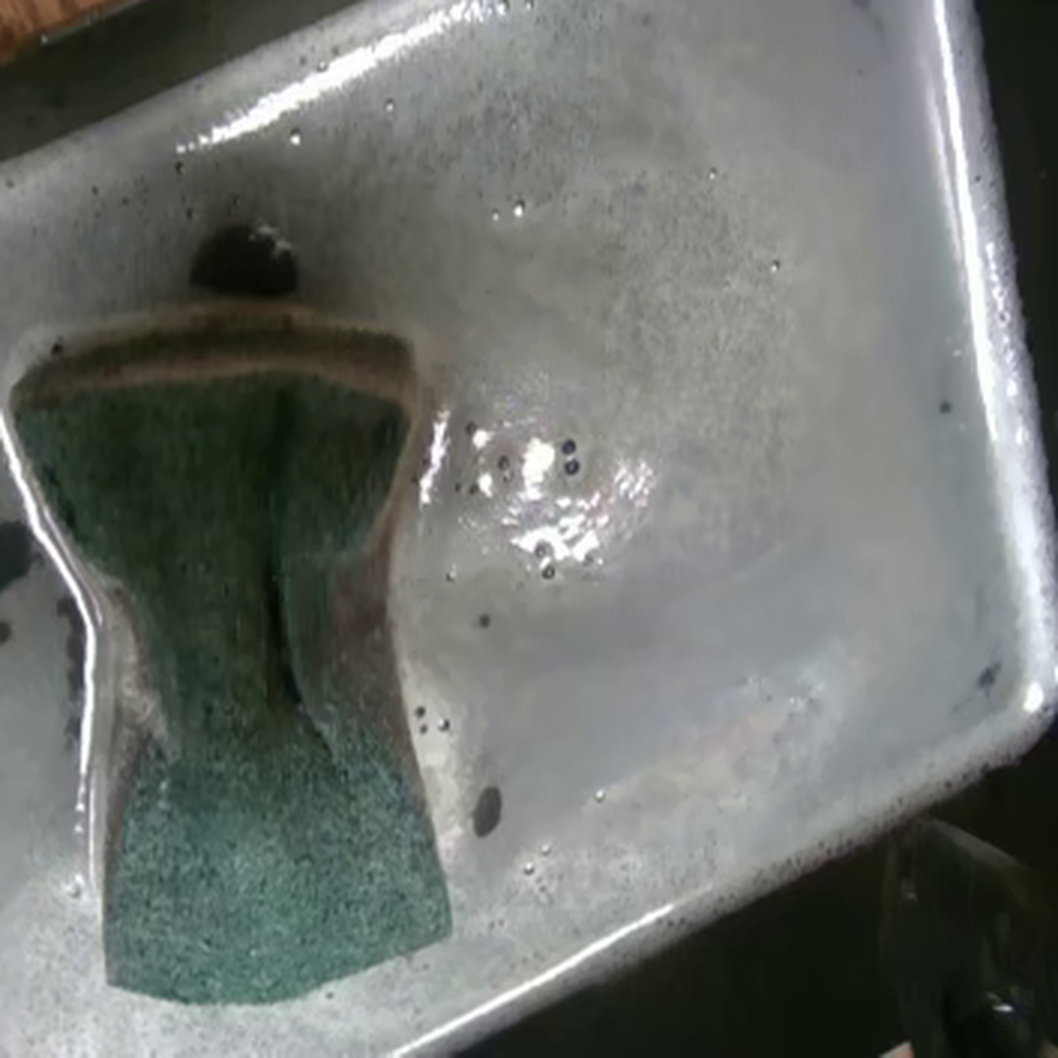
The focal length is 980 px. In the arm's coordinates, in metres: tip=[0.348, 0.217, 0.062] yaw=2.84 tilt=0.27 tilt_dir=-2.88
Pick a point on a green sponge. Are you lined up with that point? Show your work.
Green sponge: pixel (247, 666)
Where the gripper would land: (317, 617)
Gap right in the image ≈ -0.012 m
Gap up in the image ≈ 0.001 m
Image right, in the arm's axes = (cos(yaw), sin(yaw)) = (cos(2.84), sin(2.84)) = (-0.955, 0.297)
Image up, in the arm's axes = (-sin(yaw), cos(yaw)) = (-0.297, -0.955)
Move = gap right × image right + gap up × image up = -0.012 × (-0.955, 0.297) + 0.001 × (-0.297, -0.955) = (0.011, -0.005) m
Goal = tip + move = (0.348, 0.217) + (0.011, -0.005) = (0.359, 0.212) m
Distance to move = √(0.011² + (-0.005)²) = 0.012 m
Lined up (within 0.02 m)? 0.012 < 0.02, so yes
